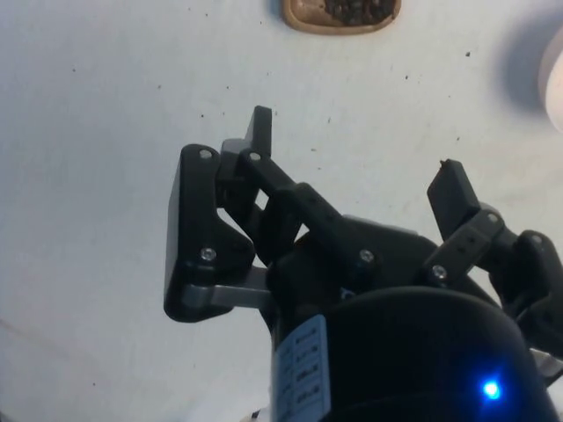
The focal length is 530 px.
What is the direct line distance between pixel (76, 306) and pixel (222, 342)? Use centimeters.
17.5 centimeters
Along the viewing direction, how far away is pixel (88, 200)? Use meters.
0.530 meters
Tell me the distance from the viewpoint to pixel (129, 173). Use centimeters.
51.5 centimeters
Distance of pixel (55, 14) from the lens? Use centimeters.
42.5 centimeters
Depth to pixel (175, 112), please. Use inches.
18.9 inches
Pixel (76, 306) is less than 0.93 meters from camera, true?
yes
